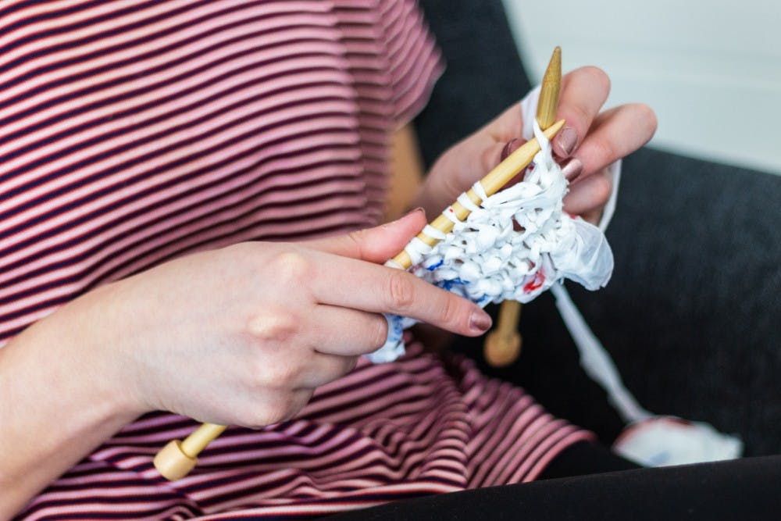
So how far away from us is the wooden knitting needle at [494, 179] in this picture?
about 51.1 cm
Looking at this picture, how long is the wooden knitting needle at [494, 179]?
about 24.0 cm
